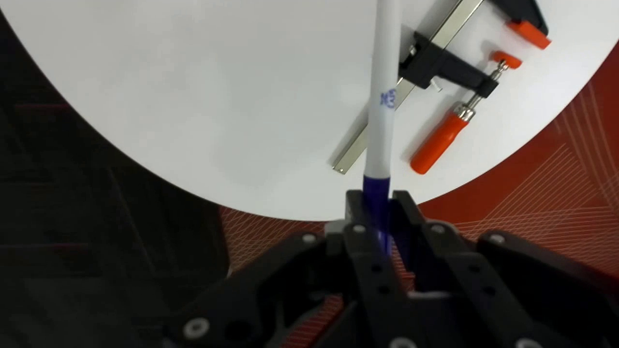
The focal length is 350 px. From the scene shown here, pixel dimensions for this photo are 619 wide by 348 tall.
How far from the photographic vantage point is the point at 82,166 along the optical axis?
1.339 meters

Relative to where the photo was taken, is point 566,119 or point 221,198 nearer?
point 221,198

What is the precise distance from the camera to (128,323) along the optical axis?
6.142 ft

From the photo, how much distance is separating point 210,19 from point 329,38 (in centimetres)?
11.6

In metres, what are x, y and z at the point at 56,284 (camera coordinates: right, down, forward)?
(-1.234, 0.530, 1.714)

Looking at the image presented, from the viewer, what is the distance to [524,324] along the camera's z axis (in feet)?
0.245

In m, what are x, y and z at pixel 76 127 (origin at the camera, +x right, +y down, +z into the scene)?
(-0.830, -0.169, 1.250)

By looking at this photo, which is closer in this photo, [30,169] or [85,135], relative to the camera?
[85,135]

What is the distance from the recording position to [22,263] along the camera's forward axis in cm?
164.4

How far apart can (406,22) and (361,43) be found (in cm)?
4.5

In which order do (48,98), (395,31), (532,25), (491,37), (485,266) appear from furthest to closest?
1. (48,98)
2. (491,37)
3. (532,25)
4. (395,31)
5. (485,266)

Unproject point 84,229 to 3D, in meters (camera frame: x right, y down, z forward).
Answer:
(-0.972, 0.233, 1.516)

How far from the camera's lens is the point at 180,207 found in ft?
4.720

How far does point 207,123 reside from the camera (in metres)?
0.399

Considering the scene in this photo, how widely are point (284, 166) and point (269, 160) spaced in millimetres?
19

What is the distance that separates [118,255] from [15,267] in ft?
1.719

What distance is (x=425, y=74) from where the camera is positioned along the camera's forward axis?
1.131ft

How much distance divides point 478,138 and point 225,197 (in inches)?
12.33

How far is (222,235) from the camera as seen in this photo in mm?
1529

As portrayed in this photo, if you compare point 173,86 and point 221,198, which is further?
point 221,198

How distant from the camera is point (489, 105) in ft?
1.262

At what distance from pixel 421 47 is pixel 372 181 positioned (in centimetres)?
23.1

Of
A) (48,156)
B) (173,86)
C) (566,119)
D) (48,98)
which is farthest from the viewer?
(48,156)
